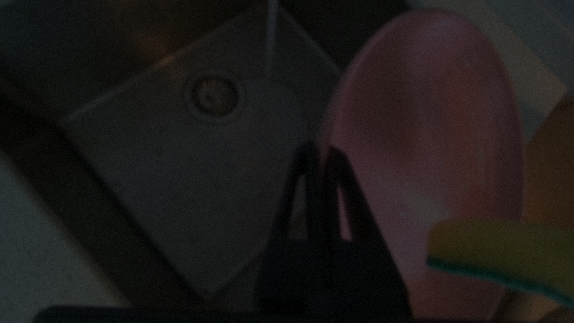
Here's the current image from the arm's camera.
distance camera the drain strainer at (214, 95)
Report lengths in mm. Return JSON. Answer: {"value_mm": 551}
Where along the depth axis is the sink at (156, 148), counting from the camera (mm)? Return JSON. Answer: {"value_mm": 503}
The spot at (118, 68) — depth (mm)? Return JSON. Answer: {"value_mm": 486}
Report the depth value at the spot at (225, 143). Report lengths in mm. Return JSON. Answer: {"value_mm": 530}
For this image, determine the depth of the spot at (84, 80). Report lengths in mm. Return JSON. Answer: {"value_mm": 454}
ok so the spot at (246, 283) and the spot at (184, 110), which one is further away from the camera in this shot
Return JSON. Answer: {"value": "spot at (184, 110)"}
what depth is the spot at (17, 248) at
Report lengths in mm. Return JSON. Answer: {"value_mm": 242}
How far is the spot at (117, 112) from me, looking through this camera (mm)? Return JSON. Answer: {"value_mm": 507}
